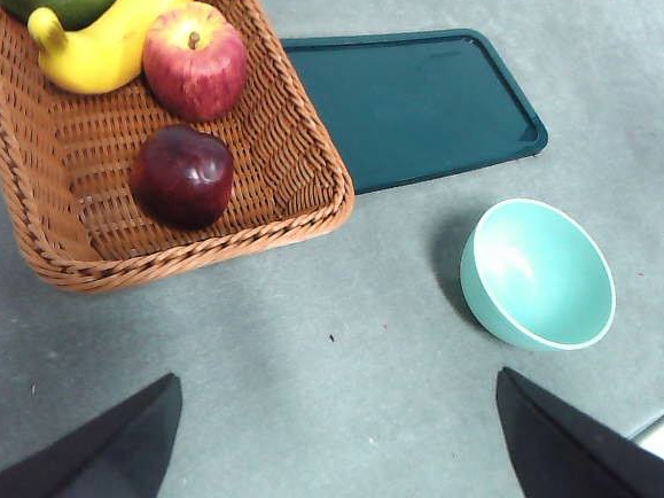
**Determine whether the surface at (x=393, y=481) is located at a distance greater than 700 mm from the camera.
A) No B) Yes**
A

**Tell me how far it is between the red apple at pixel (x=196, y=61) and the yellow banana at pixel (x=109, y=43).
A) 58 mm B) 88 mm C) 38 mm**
A

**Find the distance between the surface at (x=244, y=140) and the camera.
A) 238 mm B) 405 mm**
B

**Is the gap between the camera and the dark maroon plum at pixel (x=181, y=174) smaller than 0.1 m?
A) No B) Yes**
A

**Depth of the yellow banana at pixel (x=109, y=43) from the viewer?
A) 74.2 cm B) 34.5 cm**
B

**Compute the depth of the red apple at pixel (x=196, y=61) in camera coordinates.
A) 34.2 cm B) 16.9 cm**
A

